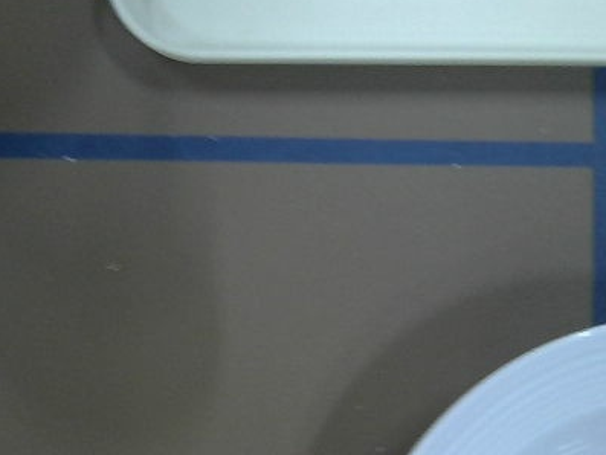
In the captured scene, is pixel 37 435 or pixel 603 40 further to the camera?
pixel 603 40

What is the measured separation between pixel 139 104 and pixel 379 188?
0.292 ft

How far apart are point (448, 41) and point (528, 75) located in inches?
1.23

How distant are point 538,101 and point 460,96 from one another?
0.028 m

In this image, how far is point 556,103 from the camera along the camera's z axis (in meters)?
0.261

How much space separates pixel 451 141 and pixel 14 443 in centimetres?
18.5

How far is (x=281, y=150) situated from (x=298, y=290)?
0.050m

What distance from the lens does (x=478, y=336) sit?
0.830 feet

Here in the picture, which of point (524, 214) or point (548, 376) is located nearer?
point (548, 376)

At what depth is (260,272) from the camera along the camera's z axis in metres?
0.247

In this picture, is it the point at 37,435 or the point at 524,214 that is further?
the point at 524,214

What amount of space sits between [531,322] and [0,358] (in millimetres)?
186

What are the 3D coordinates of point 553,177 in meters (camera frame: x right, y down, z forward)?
(0.089, -0.017, 0.258)

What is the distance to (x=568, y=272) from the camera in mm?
257

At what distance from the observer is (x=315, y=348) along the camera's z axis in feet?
0.811

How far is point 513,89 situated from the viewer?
0.260 meters

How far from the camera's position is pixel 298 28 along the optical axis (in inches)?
10.02

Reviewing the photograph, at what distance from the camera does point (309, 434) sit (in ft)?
0.803

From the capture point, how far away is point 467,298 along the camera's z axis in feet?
0.831

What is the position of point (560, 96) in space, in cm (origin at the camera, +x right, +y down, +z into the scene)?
(9.2, -4.6, 26.1)

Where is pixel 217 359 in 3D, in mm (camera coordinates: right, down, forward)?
(-30, 46, 244)
